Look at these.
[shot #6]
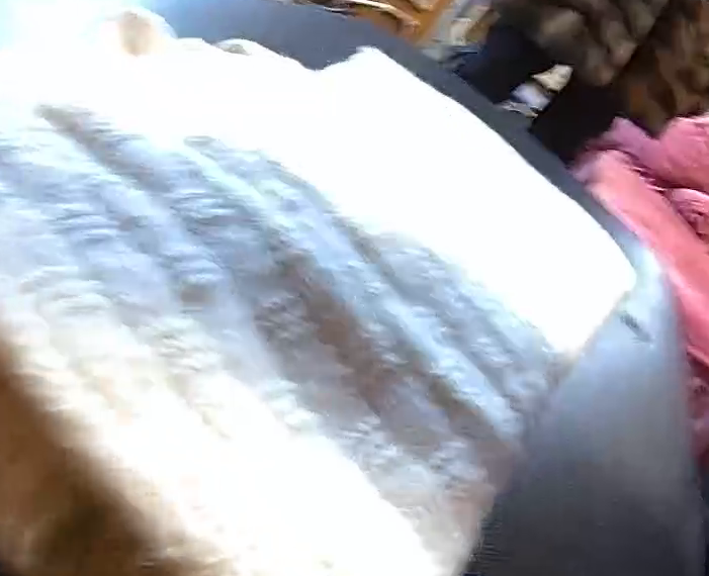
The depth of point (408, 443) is 14.6 centimetres.
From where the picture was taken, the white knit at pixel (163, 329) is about 12.4 centimetres away.
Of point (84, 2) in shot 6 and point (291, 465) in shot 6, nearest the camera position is point (291, 465) in shot 6.
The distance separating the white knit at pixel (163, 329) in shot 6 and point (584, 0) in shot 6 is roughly 108.2 centimetres.
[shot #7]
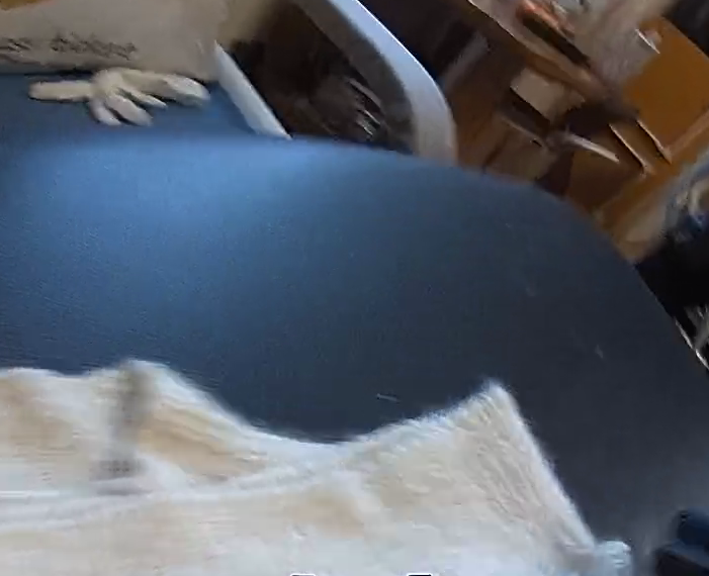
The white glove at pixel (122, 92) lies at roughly 60.5 centimetres from the camera.
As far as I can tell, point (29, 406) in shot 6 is 9.9 centimetres from the camera.
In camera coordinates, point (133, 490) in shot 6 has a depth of 9.6 centimetres.
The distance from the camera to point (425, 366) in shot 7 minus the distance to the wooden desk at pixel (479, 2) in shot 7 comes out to -64.7 centimetres.
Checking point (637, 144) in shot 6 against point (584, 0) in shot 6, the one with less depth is point (584, 0) in shot 6.
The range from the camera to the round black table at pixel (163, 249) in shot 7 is 23.8 centimetres.
